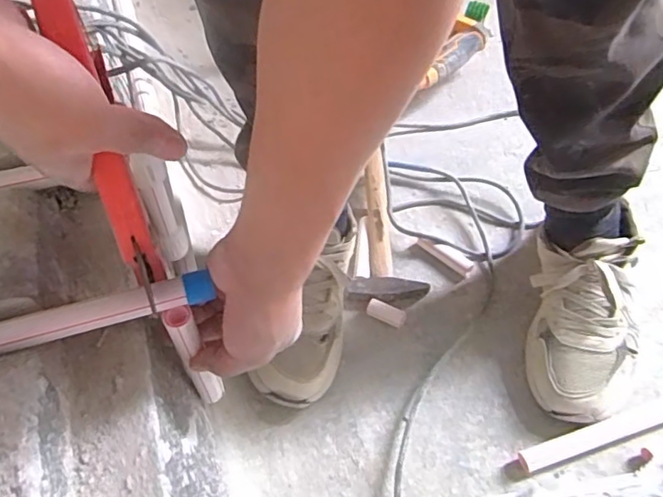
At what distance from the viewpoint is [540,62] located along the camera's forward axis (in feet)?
1.500

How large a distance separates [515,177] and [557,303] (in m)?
0.265

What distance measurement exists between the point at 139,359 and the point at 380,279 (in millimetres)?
343

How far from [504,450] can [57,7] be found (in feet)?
1.762

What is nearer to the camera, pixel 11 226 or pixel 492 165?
pixel 11 226

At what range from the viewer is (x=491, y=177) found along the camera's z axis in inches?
31.73

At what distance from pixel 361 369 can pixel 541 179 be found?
0.283 metres

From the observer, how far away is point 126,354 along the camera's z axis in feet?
1.301

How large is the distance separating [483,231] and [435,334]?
0.167m

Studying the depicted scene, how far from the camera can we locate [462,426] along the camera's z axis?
59.0cm

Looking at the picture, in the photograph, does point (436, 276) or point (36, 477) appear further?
point (436, 276)

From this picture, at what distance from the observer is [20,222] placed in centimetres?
41.2

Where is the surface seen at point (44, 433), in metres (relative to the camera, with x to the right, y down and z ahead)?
(-0.168, 0.108, 0.329)

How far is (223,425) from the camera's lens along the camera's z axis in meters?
0.551

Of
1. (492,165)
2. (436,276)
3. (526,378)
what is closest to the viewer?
(526,378)

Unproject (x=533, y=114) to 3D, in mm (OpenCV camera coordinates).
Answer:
(178, -118, 490)

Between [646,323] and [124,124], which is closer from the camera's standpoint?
[124,124]

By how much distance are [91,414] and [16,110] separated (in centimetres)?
20.5

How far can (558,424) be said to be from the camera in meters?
0.586

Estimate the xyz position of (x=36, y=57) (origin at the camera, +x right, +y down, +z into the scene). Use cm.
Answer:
(-14.1, -9.1, 26.7)

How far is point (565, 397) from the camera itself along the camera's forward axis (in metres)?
0.562

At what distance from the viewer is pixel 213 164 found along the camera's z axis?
85.6 cm

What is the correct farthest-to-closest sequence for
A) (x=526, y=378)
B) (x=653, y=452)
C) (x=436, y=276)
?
(x=436, y=276)
(x=526, y=378)
(x=653, y=452)
